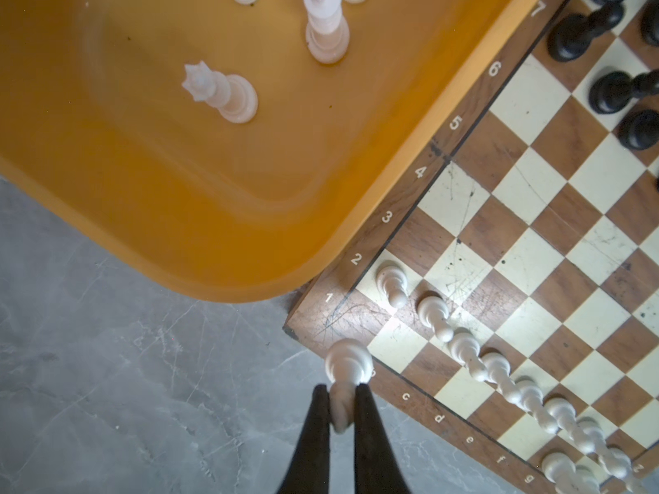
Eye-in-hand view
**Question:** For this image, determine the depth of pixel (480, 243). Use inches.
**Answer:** I'd say 5 inches.

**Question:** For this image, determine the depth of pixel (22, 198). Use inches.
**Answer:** I'd say 7 inches.

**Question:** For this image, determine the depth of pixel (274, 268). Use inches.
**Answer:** I'd say 4 inches.

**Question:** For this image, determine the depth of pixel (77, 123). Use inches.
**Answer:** I'd say 5 inches.

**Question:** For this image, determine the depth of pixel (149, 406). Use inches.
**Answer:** I'd say 8 inches.

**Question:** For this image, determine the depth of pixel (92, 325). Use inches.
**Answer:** I'd say 7 inches.

